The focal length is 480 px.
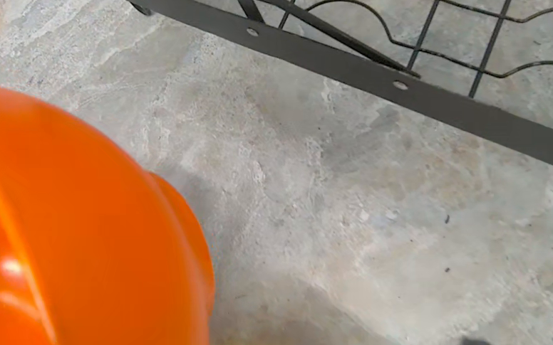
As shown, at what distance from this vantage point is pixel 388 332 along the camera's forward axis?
300mm

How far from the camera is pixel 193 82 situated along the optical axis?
0.365 m

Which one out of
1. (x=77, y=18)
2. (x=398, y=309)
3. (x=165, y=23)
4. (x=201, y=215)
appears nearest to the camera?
(x=398, y=309)

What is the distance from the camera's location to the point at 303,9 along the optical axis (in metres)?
0.314

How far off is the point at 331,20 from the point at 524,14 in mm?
119

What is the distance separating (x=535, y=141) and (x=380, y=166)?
92 millimetres

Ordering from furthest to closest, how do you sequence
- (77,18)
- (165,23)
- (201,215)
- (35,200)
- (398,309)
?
1. (77,18)
2. (165,23)
3. (201,215)
4. (398,309)
5. (35,200)

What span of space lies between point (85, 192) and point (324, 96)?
0.886 ft

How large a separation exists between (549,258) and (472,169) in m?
0.056

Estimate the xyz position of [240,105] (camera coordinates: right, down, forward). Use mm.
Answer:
(-29, -47, 350)

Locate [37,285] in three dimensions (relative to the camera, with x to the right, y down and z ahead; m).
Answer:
(-0.032, 0.014, 0.064)

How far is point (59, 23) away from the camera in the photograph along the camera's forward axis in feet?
1.365

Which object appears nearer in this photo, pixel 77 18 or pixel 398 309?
pixel 398 309

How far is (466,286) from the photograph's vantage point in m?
0.294

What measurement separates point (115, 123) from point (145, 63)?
0.172 ft

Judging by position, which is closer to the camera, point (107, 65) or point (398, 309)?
point (398, 309)

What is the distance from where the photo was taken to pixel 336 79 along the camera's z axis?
31.6cm

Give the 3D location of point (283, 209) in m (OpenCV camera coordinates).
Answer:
(0.002, 0.021, 0.328)

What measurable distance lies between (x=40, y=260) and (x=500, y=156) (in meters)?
0.285

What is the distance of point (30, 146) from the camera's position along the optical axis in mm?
77

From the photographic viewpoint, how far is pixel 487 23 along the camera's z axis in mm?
306

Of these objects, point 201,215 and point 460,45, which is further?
point 201,215

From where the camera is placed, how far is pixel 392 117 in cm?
32.1
